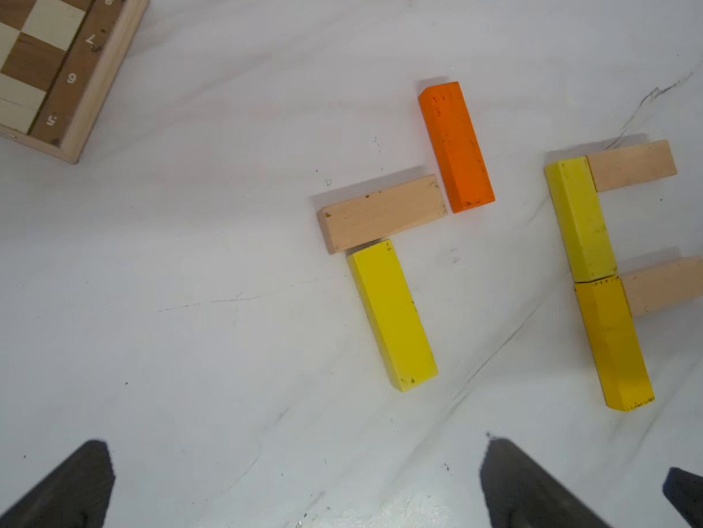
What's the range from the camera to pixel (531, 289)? 31.9cm.
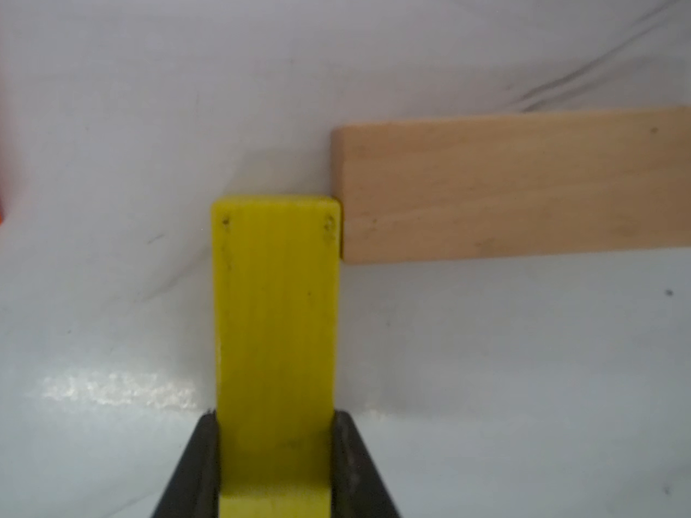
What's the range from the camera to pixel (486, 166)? 8.5cm.
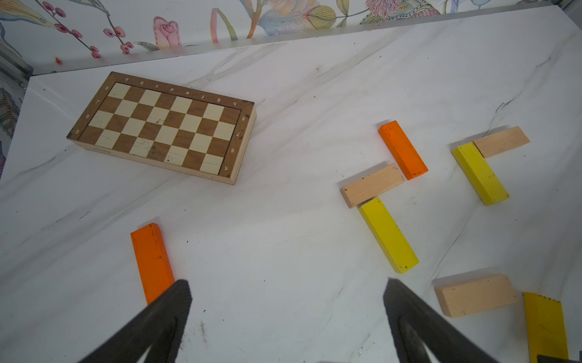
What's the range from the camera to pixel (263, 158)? 31.4cm.
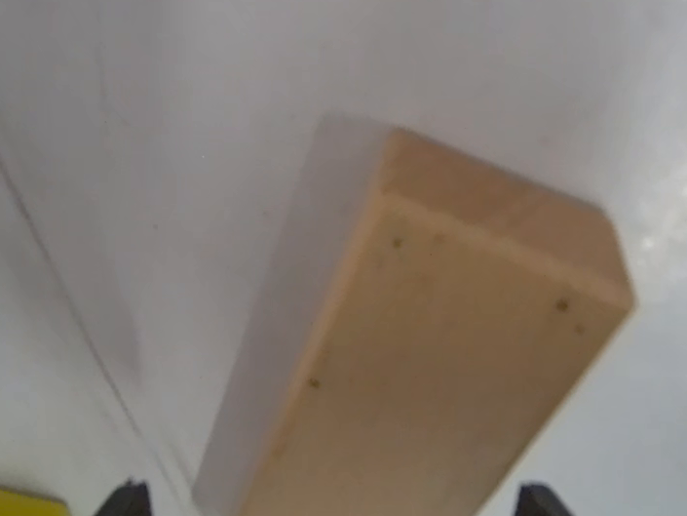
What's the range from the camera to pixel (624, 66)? 6.9cm.
